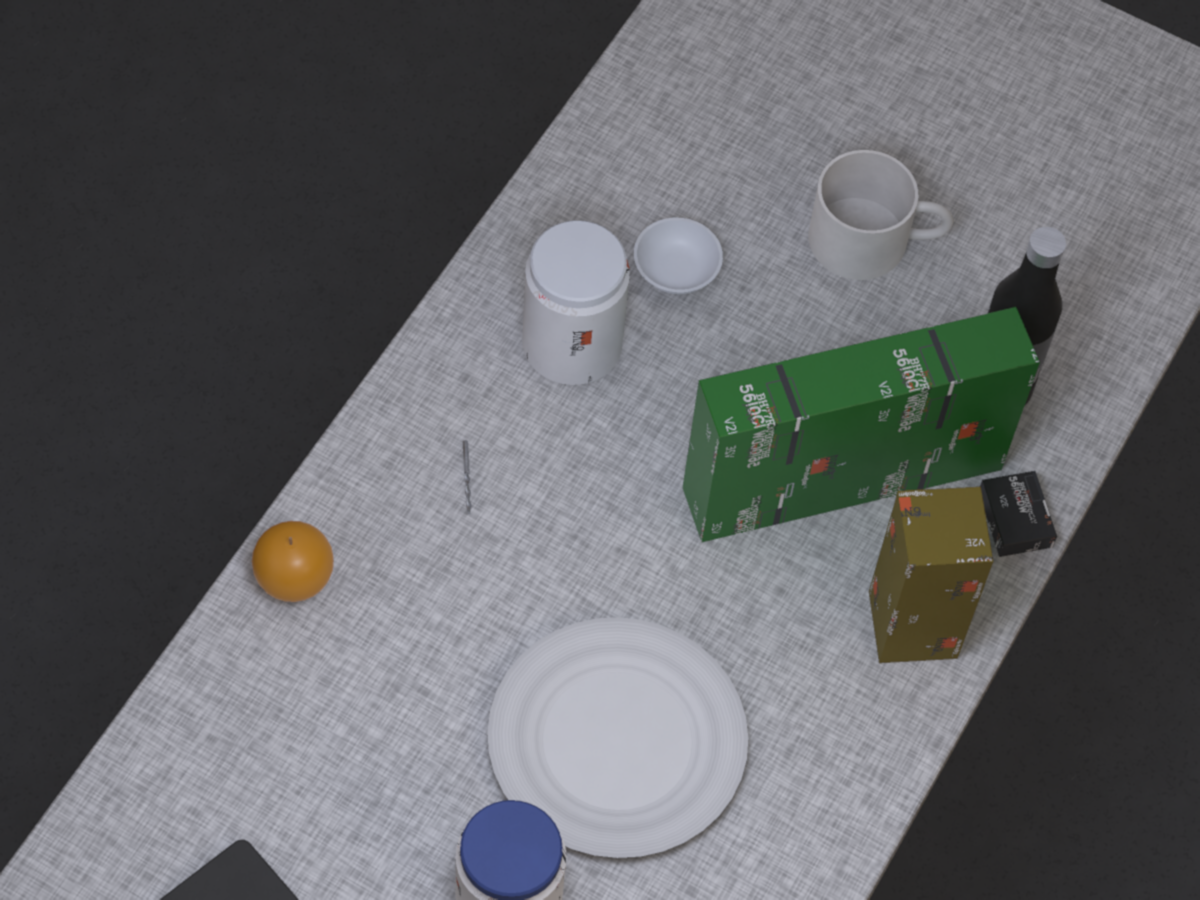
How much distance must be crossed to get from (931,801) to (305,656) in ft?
3.13

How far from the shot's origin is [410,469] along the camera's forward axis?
8.122 feet

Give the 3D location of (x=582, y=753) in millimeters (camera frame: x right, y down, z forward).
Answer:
(-14, 251, 2347)

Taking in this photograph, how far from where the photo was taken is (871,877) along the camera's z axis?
2.31 m

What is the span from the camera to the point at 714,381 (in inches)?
91.24

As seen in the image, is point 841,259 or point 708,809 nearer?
point 708,809

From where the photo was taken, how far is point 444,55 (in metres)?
3.55

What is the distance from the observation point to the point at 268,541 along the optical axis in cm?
236.9

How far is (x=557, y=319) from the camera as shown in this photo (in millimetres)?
2429

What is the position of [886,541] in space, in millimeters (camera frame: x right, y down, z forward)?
(237, 76, 2340)

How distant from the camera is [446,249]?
3409 mm

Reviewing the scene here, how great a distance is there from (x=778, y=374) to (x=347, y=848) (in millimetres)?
522

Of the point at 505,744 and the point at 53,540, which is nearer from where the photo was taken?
the point at 505,744

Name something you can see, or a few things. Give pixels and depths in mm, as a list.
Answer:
- jar (510, 855): 2193 mm

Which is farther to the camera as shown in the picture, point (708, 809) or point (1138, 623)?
point (1138, 623)

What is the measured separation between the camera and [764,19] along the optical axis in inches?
107.78

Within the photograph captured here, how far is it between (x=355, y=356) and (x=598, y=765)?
1.09m

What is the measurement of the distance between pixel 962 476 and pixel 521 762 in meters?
0.48
